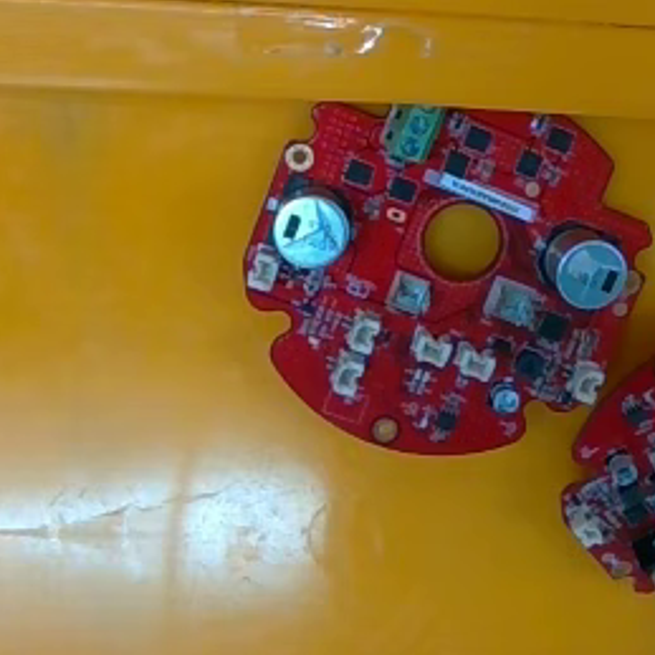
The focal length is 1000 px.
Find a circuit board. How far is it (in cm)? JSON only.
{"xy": [340, 233], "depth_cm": 21.6}
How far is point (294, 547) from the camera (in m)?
0.269
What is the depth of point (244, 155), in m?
0.227
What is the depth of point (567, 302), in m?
0.239
